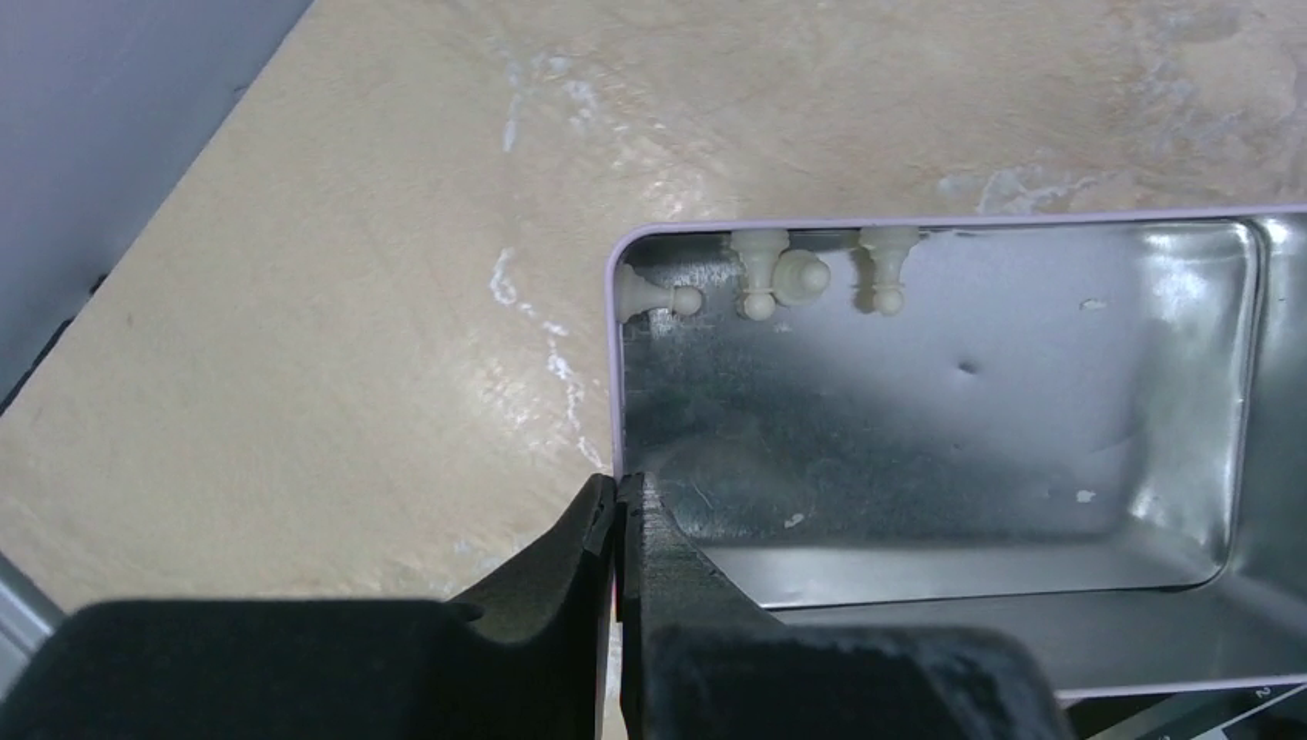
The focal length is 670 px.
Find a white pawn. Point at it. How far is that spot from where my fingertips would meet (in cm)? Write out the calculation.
Where the fingertips would meet: at (628, 488), depth ≈ 14.8 cm
White pawn: at (641, 296), depth ≈ 19.2 cm
Ahead = object depth - fingertip depth = 19.2 - 14.8 = 4.4 cm
Right of the fingertips ≈ 0.2 cm
Down from the fingertips ≈ -4.8 cm
Distance = sqrt(ahead^2 + right^2 + down^2) = sqrt(4.4^2 + 0.2^2 + (-4.8)^2) = 6.5 cm
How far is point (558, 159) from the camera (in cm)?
21.4
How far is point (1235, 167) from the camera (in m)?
0.190
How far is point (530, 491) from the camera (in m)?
0.233
